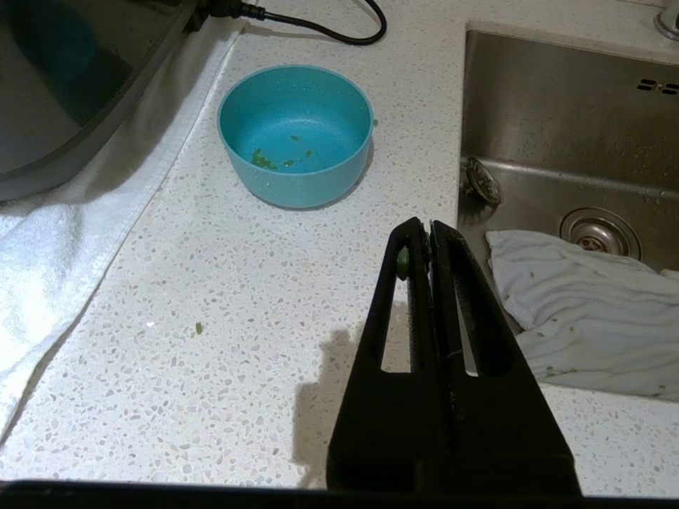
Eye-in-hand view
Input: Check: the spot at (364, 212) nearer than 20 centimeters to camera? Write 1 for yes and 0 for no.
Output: 0
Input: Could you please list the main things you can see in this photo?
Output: I can see a teal bowl with green bits in it, a speckled countertop, a metal sink, white cloths, a black cable, a dark see-through container and a black gripper.
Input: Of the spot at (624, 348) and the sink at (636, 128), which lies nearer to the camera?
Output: spot at (624, 348)
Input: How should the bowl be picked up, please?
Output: Gently grip its rim, keeping it level.
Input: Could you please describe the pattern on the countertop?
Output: The countertop is whitish with many small grey and beige speckles.
